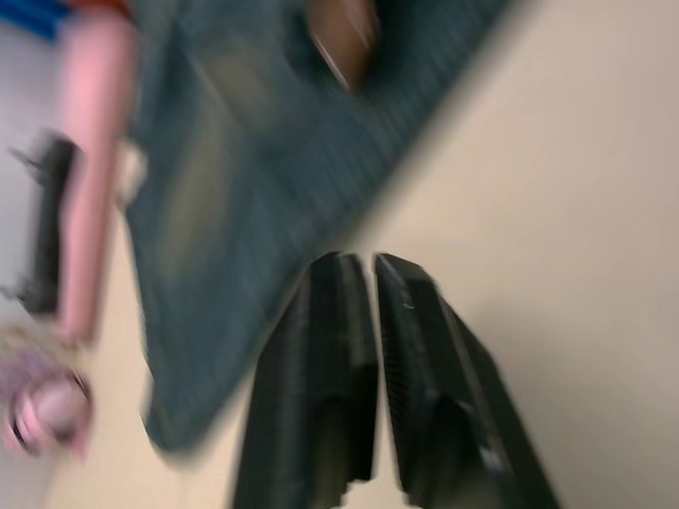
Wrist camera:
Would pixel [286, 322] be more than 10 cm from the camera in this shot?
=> no
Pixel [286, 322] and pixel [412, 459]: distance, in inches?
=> 1.1 in
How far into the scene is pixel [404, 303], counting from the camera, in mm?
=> 71 mm
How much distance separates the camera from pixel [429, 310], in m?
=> 0.070 m
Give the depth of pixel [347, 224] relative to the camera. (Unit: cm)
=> 15.2 cm
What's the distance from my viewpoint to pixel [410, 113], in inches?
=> 5.3 in
